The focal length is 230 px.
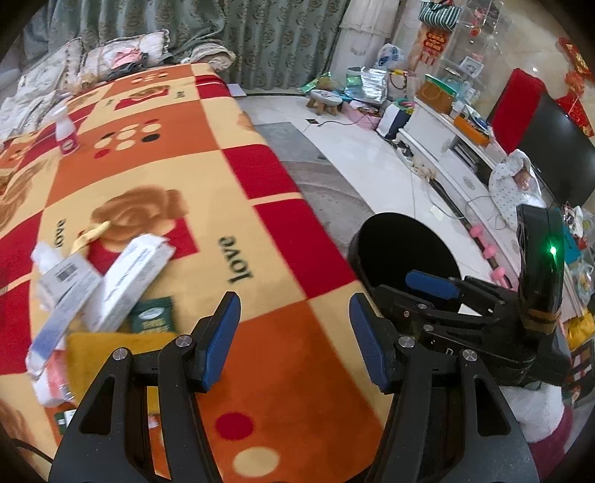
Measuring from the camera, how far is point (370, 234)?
0.377 metres

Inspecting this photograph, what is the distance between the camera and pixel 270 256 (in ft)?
0.867

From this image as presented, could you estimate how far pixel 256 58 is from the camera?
1.633m

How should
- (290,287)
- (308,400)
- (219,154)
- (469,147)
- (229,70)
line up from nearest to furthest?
(308,400) < (290,287) < (219,154) < (469,147) < (229,70)

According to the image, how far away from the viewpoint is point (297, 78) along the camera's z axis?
204.7 cm

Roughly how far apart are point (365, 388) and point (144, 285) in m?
0.251

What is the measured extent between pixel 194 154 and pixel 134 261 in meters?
0.225

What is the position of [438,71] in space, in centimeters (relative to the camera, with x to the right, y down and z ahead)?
(123.0, -147.3, 125.1)

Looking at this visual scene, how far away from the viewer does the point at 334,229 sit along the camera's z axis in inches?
43.13

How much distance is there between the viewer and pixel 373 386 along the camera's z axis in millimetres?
198

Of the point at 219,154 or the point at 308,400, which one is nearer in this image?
the point at 308,400

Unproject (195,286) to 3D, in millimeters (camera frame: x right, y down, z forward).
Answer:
(-105, 46, 225)

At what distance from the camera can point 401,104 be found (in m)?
1.604

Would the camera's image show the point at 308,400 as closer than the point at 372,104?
Yes

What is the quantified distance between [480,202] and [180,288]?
177.3 cm

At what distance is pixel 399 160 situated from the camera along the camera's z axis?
1636mm

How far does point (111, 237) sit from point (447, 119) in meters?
1.882
